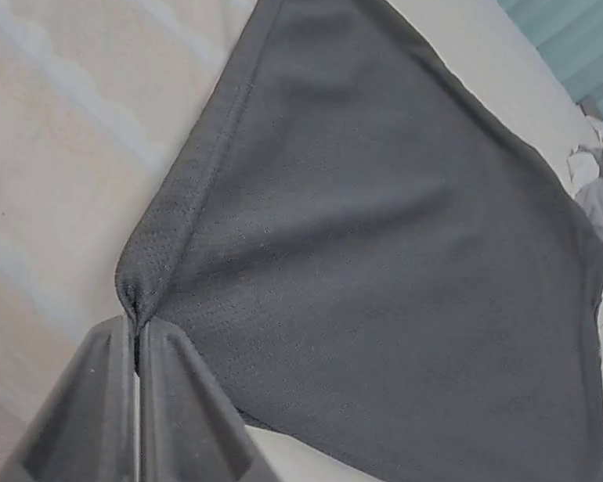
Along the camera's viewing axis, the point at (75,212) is 14 cm out.
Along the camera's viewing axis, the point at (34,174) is 13 cm out.
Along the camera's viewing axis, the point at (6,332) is 15 cm out.
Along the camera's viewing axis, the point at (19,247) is 13 cm out.
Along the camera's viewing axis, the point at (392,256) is 23 cm out.
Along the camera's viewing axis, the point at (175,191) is 15 cm out.
